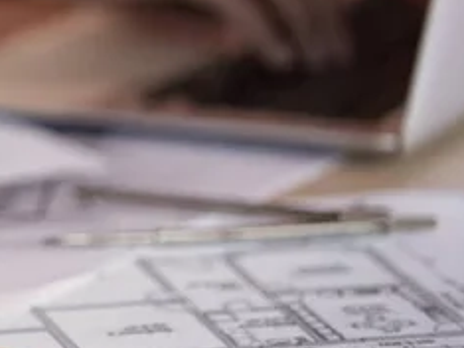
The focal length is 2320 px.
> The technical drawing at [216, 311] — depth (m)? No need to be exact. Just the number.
0.85
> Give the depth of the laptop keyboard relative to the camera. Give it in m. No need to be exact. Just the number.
1.09
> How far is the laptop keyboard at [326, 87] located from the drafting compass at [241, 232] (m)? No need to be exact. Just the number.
0.20
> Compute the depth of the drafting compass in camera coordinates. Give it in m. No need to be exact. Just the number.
0.92
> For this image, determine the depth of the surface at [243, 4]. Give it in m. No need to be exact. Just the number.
1.14
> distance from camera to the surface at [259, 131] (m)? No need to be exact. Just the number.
1.05
